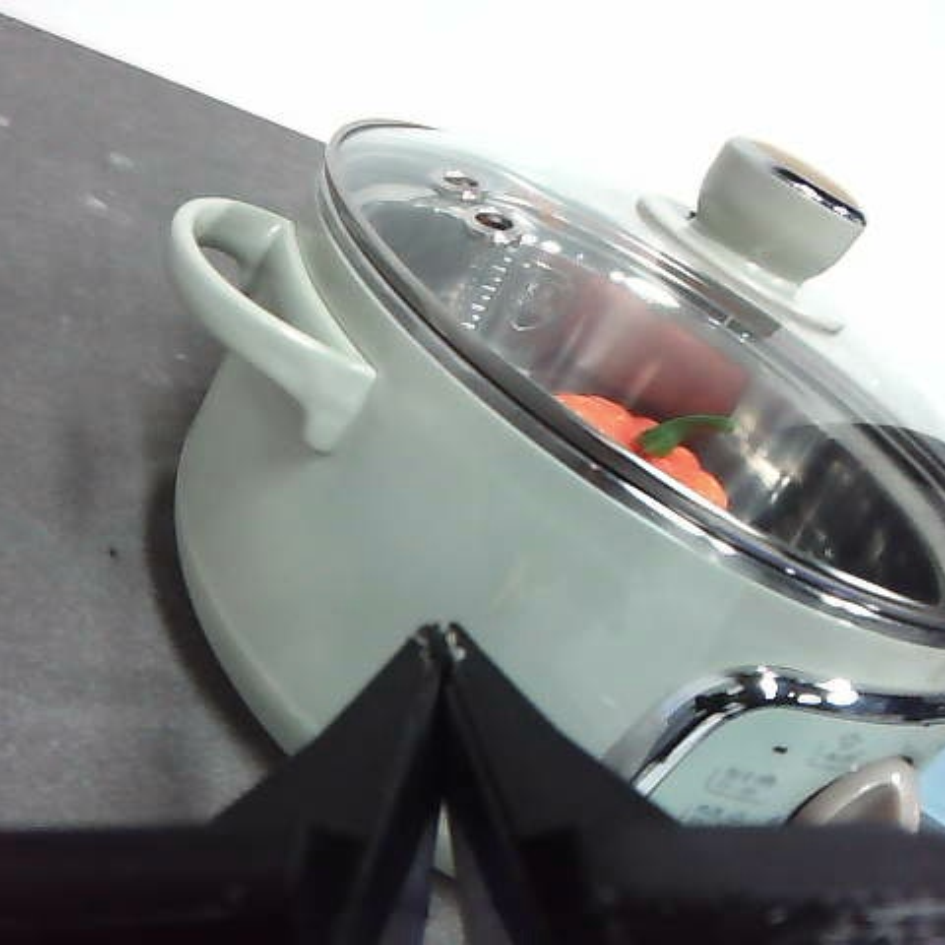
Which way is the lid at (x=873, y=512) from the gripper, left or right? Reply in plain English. The side of the gripper that the lid at (x=873, y=512) is on is the right.
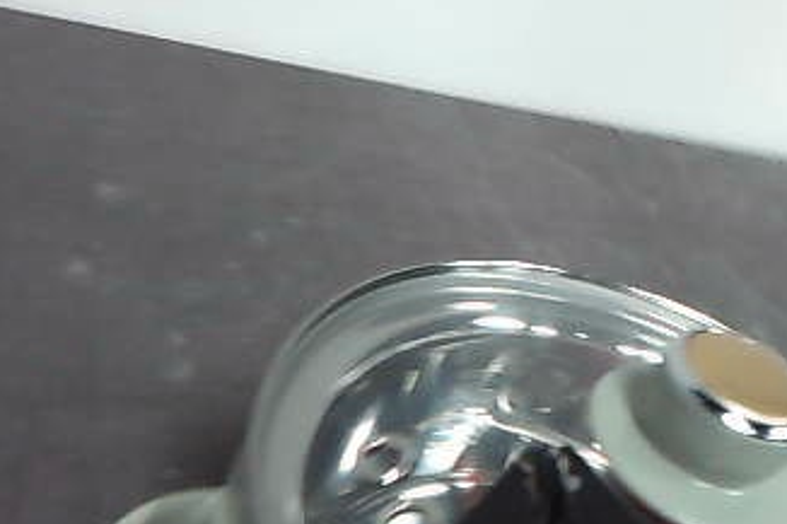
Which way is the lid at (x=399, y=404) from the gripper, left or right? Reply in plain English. The side of the gripper that the lid at (x=399, y=404) is on is the left.
